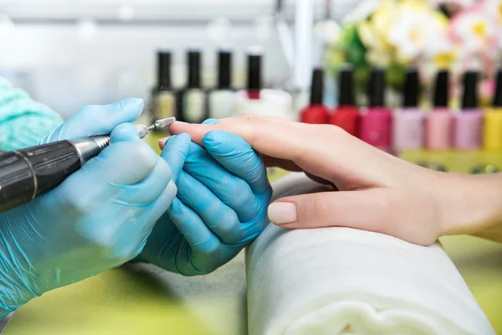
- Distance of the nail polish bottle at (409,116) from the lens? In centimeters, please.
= 95.0
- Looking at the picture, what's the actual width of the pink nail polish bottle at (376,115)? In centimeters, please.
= 2.9
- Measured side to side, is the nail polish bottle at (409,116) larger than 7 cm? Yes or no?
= no
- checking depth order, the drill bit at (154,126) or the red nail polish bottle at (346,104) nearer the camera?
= drill bit
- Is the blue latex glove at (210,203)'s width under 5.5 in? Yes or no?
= yes
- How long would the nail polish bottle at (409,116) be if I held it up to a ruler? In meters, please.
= 0.079
